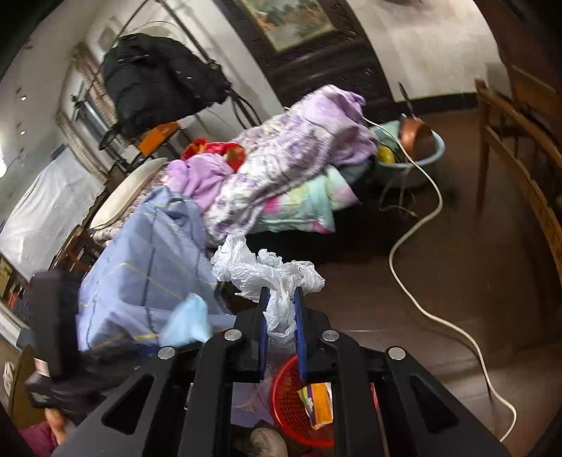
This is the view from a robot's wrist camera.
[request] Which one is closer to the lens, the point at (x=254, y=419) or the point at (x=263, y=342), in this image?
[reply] the point at (x=263, y=342)
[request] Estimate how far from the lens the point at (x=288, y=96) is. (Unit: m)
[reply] 0.989 m
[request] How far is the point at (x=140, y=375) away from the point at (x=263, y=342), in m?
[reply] 0.049 m
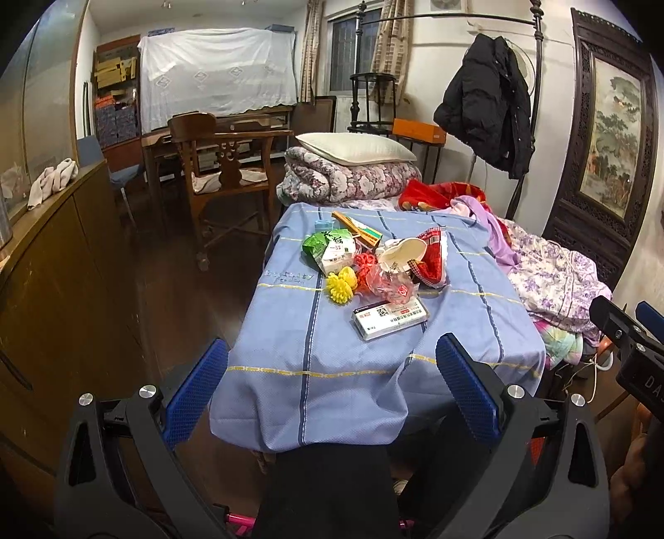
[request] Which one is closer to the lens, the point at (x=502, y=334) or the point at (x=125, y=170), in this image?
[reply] the point at (x=502, y=334)
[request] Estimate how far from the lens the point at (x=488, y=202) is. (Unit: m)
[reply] 1.480 m
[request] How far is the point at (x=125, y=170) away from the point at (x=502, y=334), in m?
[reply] 2.549 m
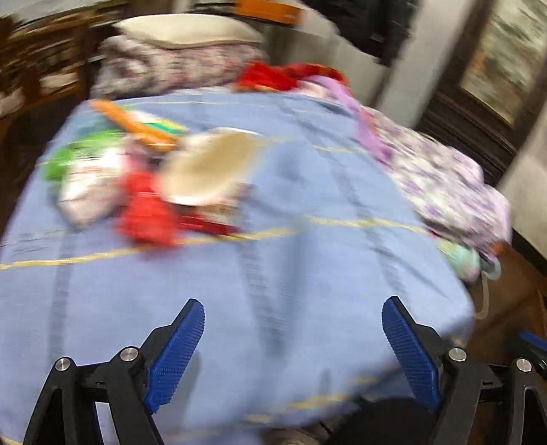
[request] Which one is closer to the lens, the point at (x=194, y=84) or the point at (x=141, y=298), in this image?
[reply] the point at (x=141, y=298)
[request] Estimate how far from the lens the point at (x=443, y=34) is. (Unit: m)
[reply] 0.915 m
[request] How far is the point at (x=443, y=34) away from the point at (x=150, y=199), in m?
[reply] 1.634 m
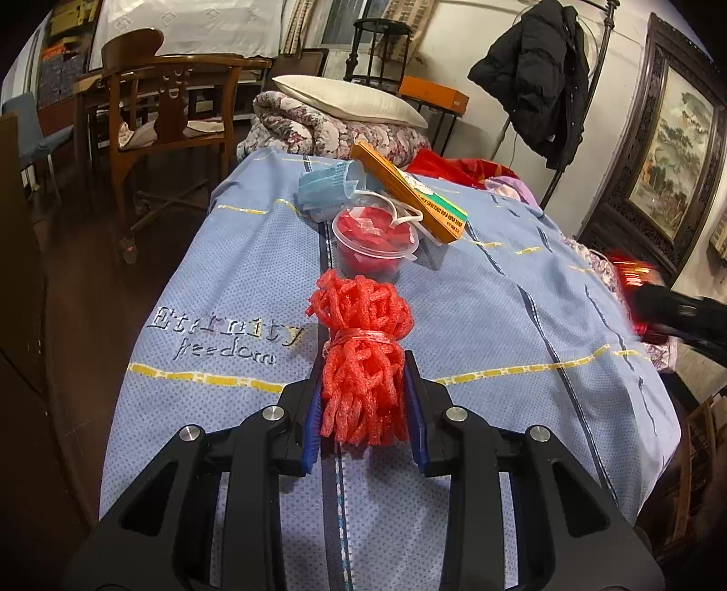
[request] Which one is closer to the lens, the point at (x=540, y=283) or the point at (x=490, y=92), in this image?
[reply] the point at (x=540, y=283)
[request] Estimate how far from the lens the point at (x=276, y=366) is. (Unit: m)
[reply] 0.121 m
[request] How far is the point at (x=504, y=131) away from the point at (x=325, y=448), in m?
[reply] 1.520 m
